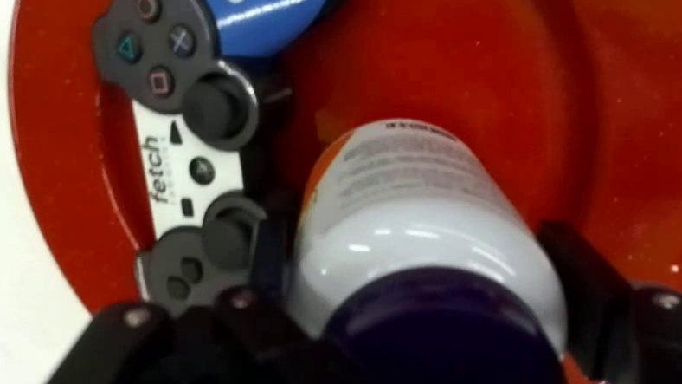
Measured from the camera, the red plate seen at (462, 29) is 8 inches away.
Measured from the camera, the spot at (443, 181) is 6 inches away.
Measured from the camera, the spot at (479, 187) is 6 inches away.
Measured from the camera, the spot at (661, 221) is 8 inches away.
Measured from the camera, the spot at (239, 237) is 7 inches away.
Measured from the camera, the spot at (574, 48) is 8 inches away.
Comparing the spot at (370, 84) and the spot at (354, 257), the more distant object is the spot at (370, 84).
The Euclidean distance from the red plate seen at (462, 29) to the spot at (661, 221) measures 3 inches.
